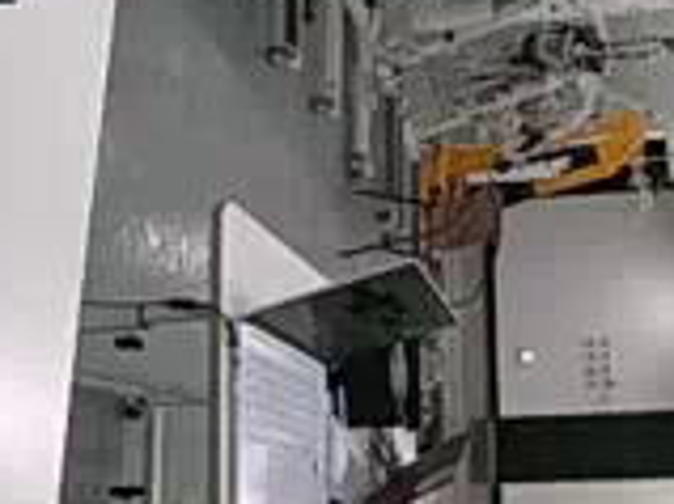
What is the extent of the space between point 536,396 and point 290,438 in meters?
6.526

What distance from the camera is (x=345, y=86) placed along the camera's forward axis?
4.573 metres

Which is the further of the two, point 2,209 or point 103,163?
point 103,163

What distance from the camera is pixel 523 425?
24.524 feet

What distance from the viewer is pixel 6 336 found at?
1.727 ft

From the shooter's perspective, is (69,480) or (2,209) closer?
(2,209)

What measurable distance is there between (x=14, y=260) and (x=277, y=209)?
298.3 cm

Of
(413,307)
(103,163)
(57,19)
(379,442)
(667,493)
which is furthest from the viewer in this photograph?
(667,493)

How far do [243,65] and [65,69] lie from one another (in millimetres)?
2722

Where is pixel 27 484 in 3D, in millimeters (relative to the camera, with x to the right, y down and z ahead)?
(-172, 132, 532)

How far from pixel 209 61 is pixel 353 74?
68.03 inches

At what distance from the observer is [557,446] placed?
7380 millimetres

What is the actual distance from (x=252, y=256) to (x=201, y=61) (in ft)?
6.052

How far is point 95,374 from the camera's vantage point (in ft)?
6.763

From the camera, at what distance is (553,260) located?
767.1cm

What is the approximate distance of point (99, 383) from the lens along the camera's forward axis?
6.800ft

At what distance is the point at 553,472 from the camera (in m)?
7.350

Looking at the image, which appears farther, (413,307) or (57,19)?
(413,307)

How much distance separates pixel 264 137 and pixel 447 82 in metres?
2.039

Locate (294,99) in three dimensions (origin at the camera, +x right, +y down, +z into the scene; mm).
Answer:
(-157, -612, 3818)

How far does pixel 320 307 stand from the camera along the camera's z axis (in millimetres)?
1181

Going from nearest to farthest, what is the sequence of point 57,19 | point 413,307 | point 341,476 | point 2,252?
point 2,252 < point 57,19 < point 413,307 < point 341,476

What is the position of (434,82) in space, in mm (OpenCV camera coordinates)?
(571, -962, 5294)
